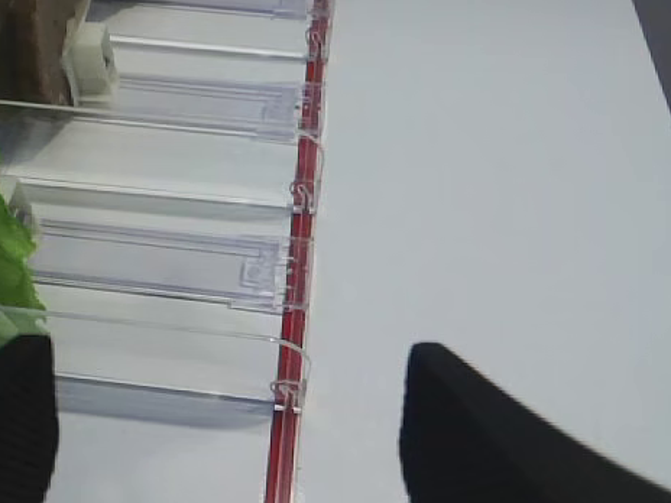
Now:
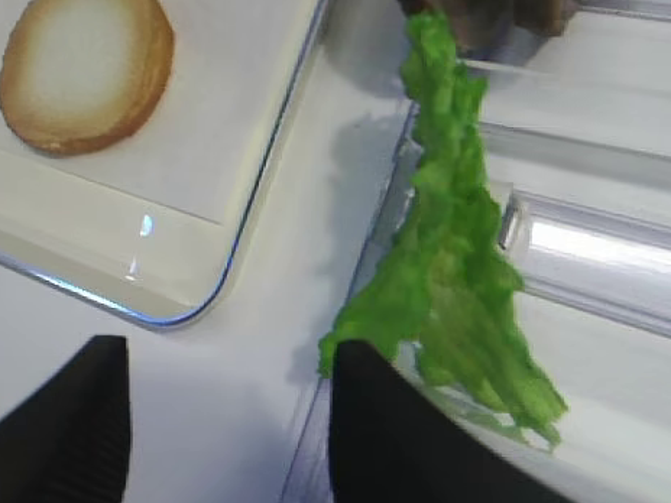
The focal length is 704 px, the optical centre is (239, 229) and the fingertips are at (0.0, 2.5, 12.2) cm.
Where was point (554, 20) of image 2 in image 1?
[42, 86]
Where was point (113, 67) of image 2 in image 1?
out of view
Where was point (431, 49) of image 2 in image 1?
out of view
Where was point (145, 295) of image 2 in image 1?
out of view
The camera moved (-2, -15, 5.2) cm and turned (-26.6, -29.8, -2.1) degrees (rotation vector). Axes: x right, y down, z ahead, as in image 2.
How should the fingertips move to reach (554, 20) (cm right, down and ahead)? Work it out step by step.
Match in image 1: (42, 86)
Lens distortion: small
Without the rotation = (42, 86) rotated by (26.6, 29.8, 2.1) degrees = (436, -329)
Disparity in y = -329 - 20 = -349 px
Pixels from centre = -329 - 229 = -558 px
Depth = (focal length · move down - pixels from centre · move ahead) / disparity = (704 · (-15) - (-558) · 5.2) / (-349) = (-10560 - (-2901.6)) / (-349) = -7658.4 / (-349) = 21.9 cm
Right of the camera = (x - centre x) · depth / focal length = (554 - 239) · 21.9 / 704 = 9.8 cm
Down from the camera = (y - centre y) · depth / focal length = (20 - 229) · 21.9 / 704 = -6.5 cm
From the fingertips = (right, down, depth) - fingertips = (9.8, -6.5, 21.9) - (0.0, 2.5, 12.2) = (9.8, -9.0, 9.7) cm
Between the fingers? no
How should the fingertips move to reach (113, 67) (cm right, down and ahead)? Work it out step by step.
Match in image 1: out of view, so can't triangulate
Depth by eye ≈ 32.9 cm
Right of the camera = (x - centre x) · depth / focal length = (113 - 239) · 32.9 / 704 = -5.9 cm
Down from the camera = (y - centre y) · depth / focal length = (67 - 229) · 32.9 / 704 = -7.6 cm
From the fingertips = (right, down, depth) - fingertips = (-5.9, -7.6, 32.9) - (0.0, 2.5, 12.2) = (-5.9, -10.1, 20.7) cm
Between the fingers? no
